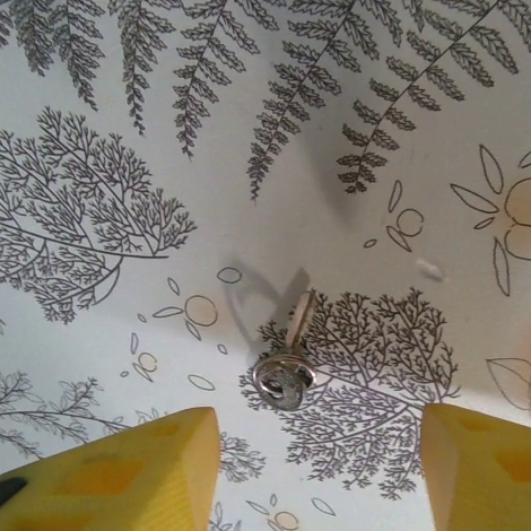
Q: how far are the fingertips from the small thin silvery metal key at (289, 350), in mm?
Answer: Distance is 24 mm.
